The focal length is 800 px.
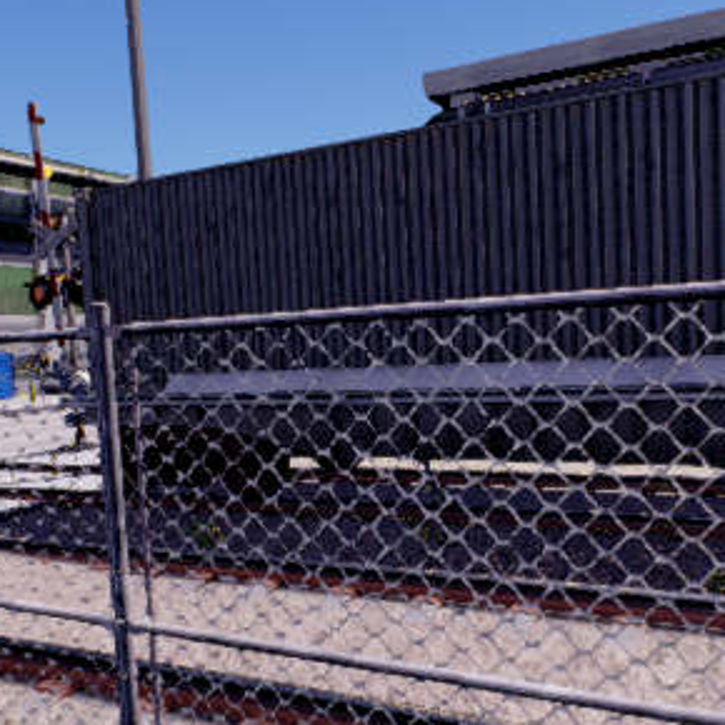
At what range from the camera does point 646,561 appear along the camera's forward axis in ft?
21.9

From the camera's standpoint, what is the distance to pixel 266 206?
917 cm

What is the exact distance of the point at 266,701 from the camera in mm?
4074

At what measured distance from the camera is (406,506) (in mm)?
8611

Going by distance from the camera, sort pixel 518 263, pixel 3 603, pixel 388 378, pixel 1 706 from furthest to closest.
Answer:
1. pixel 388 378
2. pixel 518 263
3. pixel 1 706
4. pixel 3 603

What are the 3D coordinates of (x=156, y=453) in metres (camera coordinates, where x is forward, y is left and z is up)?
(10.15, 2.56, -1.17)

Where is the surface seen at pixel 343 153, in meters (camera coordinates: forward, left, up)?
(8.66, 0.17, 2.19)

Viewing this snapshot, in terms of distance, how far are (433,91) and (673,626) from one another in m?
23.7

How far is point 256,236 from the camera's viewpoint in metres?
9.29

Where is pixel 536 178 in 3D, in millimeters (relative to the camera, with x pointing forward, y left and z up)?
(7564, -1657, 1711)

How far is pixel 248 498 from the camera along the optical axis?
31.8 feet

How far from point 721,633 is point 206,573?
4.08 meters

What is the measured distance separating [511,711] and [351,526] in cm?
464

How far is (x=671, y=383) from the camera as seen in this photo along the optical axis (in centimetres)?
681

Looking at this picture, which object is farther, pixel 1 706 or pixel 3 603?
pixel 1 706

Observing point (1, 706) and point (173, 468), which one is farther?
point (173, 468)

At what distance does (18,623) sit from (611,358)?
5.37m

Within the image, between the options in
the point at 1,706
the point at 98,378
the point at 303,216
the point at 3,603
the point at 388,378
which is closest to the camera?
the point at 98,378

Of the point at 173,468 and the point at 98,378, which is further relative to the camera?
the point at 173,468

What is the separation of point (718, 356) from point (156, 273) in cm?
661

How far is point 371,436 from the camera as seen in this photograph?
8.48 meters

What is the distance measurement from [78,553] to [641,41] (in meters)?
21.7

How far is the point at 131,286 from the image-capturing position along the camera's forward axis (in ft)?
33.8
